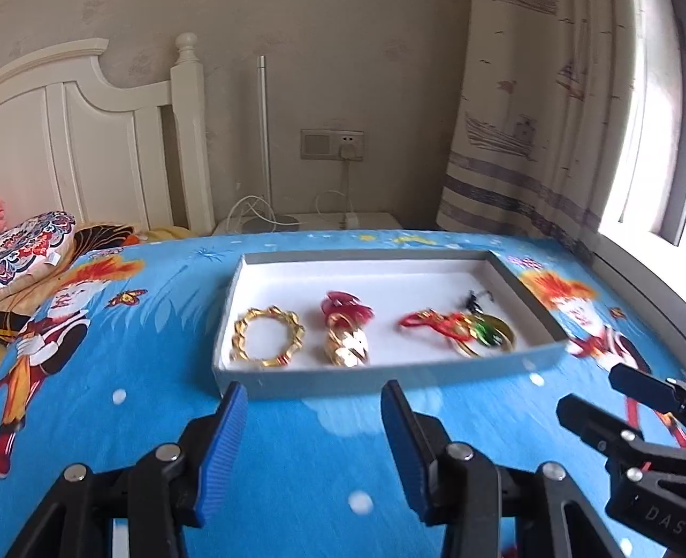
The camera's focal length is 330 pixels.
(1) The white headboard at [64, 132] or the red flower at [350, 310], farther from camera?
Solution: the white headboard
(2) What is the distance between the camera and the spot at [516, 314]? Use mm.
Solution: 317 millimeters
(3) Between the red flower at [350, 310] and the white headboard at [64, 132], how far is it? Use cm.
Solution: 103.6 centimeters
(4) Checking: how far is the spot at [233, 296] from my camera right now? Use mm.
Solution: 281 millimeters
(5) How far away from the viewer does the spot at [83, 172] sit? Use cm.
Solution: 73.6 centimeters
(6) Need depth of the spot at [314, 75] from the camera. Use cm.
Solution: 78.4 centimeters
